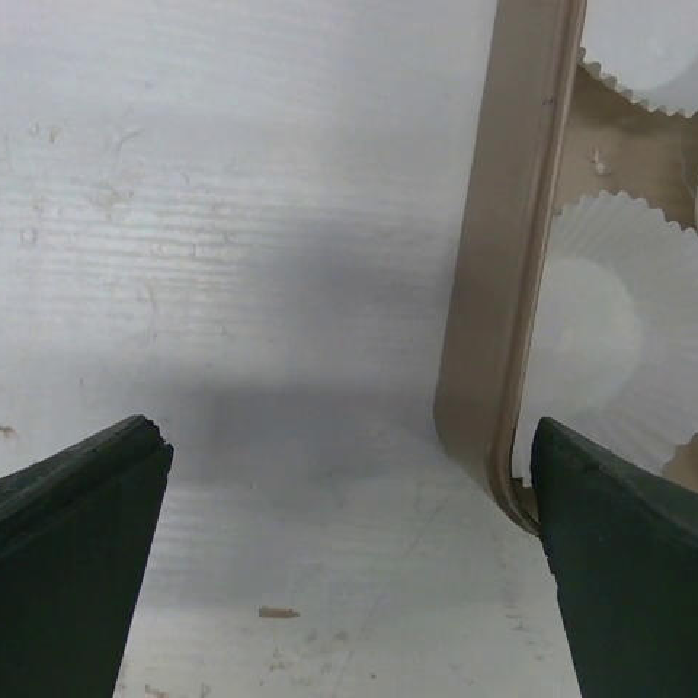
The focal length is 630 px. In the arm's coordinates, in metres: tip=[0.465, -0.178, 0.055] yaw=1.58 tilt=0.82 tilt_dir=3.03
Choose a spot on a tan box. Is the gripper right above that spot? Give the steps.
Tan box: at (582, 159)
Spot straight below the gripper: (330, 403)
Error right in the picture: about 0.075 m
Error up in the picture: about 0.072 m
Picture right, in the arm's axes = (cos(yaw), sin(yaw)) = (cos(1.58), sin(1.58)) = (-0.009, 1.000)
Picture up, in the arm's axes = (-sin(yaw), cos(yaw)) = (-1.000, -0.009)
Move = error right * picture right + error up * picture up = 0.075 * (-0.009, 1.000) + 0.072 * (-1.000, -0.009) = (-0.073, 0.074) m
Goal = tip + move = (0.465, -0.178) + (-0.073, 0.074) = (0.392, -0.104) m
Length of the move = sqrt((-0.073)^2 + 0.074^2) = 0.104 m
Lined up (within 0.02 m)? 0.104 >= 0.02, so no
